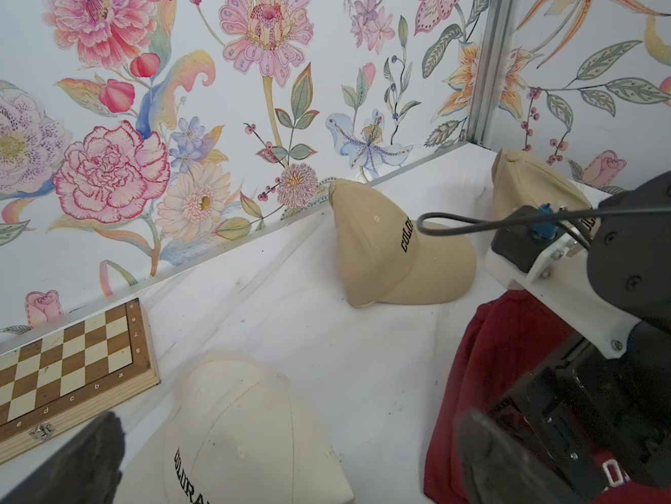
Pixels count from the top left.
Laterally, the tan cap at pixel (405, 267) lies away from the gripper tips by 15.3 cm right.
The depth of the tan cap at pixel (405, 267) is 45.4 cm.
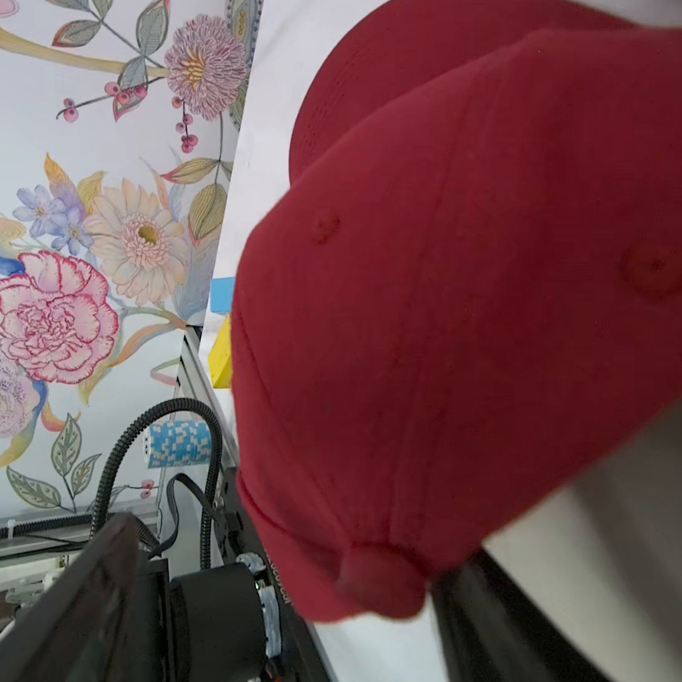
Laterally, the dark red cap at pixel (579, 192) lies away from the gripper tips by 4.6 cm right.
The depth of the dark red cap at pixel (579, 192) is 6.6 cm.
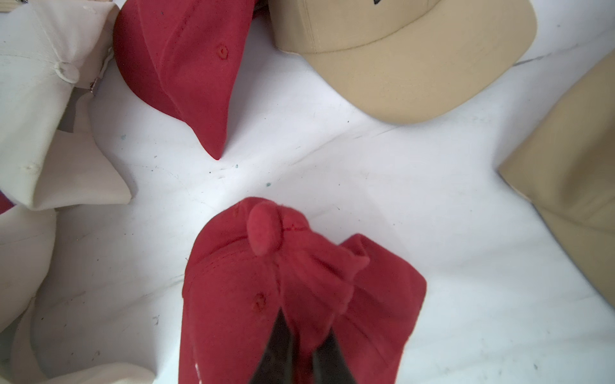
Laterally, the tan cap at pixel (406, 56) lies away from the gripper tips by 8.4 cm right.
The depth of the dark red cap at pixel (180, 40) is 13.4 cm.
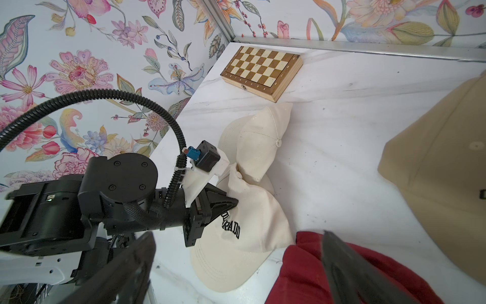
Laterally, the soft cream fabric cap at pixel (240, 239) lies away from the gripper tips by 0.4 cm right.
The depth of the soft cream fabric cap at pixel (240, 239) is 29.8 cm.
